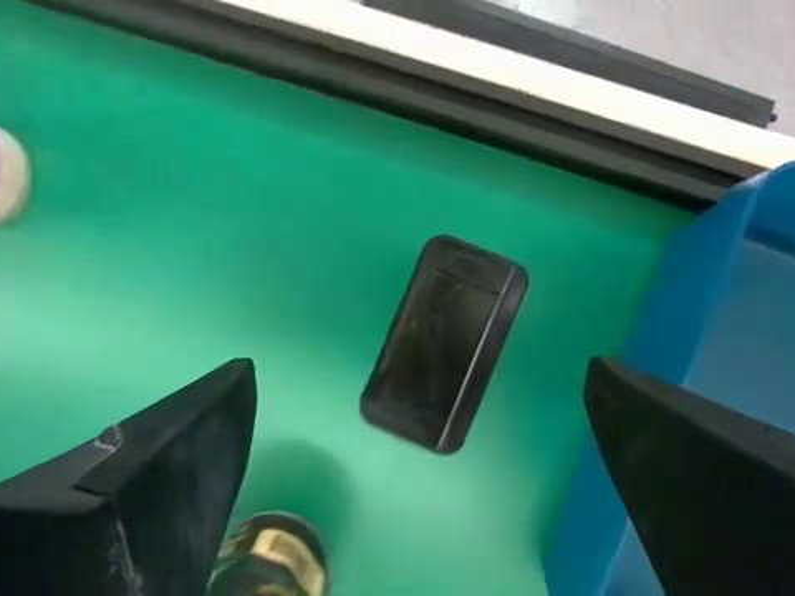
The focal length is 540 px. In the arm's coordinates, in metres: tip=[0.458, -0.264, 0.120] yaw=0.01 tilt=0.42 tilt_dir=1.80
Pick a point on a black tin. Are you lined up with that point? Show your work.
Black tin: pixel (446, 345)
Where the gripper would land: (436, 368)
Error right in the picture ≈ 0.003 m
Error up in the picture ≈ 0.007 m
Picture right, in the arm's axes = (cos(yaw), sin(yaw)) = (cos(0.01), sin(0.01)) = (1.000, 0.010)
Picture up, in the arm's axes = (-sin(yaw), cos(yaw)) = (-0.010, 1.000)
Move = error right × picture right + error up × picture up = 0.003 × (1.000, 0.010) + 0.007 × (-0.010, 1.000) = (0.003, 0.007) m
Goal = tip + move = (0.458, -0.264) + (0.003, 0.007) = (0.461, -0.257) m
Length of the move = √(0.003² + 0.007²) = 0.008 m
Lined up (within 0.02 m)? 0.008 < 0.02, so yes
